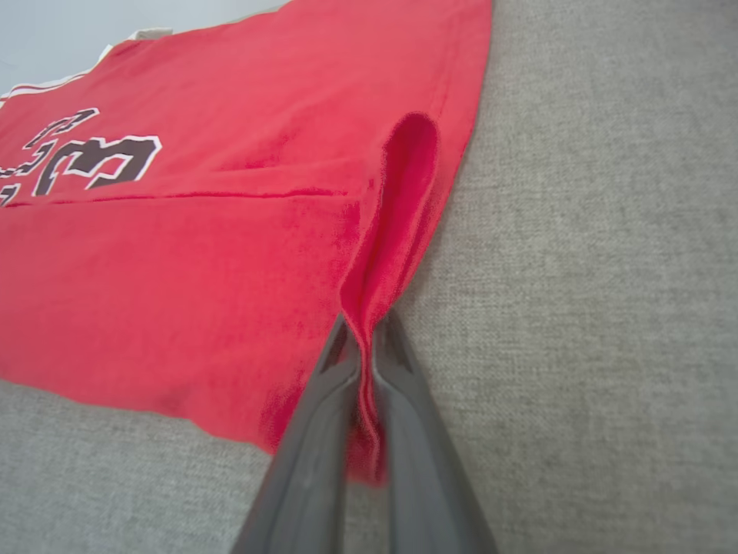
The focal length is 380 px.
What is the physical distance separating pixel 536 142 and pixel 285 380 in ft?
0.335

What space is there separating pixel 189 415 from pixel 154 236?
71 millimetres

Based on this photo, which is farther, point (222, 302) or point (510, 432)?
point (222, 302)

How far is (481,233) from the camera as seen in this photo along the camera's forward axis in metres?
0.106

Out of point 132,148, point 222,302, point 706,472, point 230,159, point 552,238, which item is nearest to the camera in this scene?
point 706,472

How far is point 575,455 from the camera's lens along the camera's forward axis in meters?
0.073

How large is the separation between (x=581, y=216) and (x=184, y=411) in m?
0.123

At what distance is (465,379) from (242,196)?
0.332 feet

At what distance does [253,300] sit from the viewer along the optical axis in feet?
0.385

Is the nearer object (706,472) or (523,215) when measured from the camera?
(706,472)

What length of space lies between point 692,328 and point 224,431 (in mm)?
116

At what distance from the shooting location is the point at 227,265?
0.417 ft

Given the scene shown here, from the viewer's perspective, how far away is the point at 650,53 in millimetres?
125

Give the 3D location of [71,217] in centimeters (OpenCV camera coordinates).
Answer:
(-13.0, -2.6, 16.8)

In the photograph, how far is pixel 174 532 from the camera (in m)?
0.091

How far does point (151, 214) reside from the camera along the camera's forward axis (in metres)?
0.150

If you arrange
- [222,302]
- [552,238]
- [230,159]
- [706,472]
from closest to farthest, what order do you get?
[706,472]
[552,238]
[222,302]
[230,159]

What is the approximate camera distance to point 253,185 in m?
0.140

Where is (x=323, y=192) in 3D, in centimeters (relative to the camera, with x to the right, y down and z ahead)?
(-1.5, -2.8, 13.0)

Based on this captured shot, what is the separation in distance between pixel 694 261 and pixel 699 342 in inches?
0.79

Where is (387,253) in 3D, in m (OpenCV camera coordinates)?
(0.005, -0.006, 0.105)

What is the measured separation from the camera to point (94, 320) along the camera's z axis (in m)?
0.132

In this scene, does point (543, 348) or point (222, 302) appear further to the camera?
point (222, 302)
